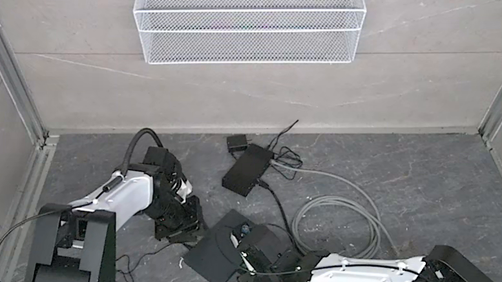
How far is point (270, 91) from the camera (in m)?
1.18
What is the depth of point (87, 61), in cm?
110.4
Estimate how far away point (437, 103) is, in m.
1.21
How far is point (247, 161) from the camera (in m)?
1.16
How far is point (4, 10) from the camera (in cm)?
101.0
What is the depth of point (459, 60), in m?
1.11
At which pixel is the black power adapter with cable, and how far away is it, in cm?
(236, 143), 120.0 cm
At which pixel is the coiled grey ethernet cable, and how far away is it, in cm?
(375, 219), 104.4 cm
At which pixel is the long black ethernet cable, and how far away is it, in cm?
(259, 181), 112.2 cm
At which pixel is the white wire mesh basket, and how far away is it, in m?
(172, 28), 0.959 m
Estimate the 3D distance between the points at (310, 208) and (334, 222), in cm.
6.4
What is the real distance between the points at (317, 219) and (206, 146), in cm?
34.8
